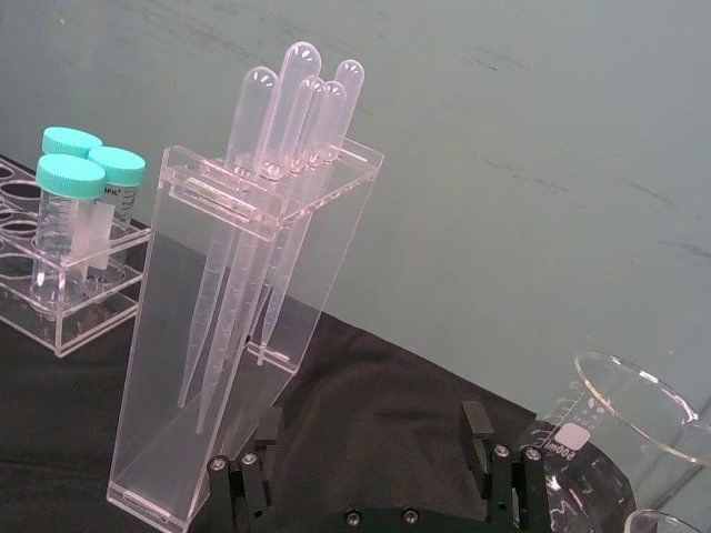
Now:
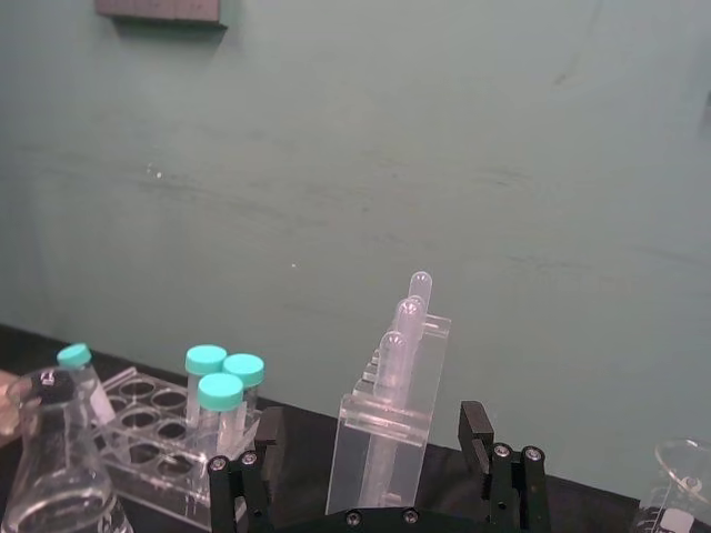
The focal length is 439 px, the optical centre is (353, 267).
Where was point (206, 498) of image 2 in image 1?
[47, 308]
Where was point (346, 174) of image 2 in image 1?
[327, 20]
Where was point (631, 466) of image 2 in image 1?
[543, 397]
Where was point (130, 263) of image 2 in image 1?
[64, 78]
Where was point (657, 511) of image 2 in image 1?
[555, 423]
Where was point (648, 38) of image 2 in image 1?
out of view
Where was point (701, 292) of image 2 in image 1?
[669, 240]
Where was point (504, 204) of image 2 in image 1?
[496, 96]
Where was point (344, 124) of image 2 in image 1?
out of view
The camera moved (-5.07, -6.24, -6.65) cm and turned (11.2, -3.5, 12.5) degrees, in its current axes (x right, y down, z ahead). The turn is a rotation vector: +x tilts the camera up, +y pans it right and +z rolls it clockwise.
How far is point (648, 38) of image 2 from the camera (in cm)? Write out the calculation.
In image 1: out of view, so can't triangulate
Depth by eye ≈ 63.5 cm
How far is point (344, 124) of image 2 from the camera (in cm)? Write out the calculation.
In image 1: out of view, so can't triangulate
Depth by eye ≈ 78.0 cm
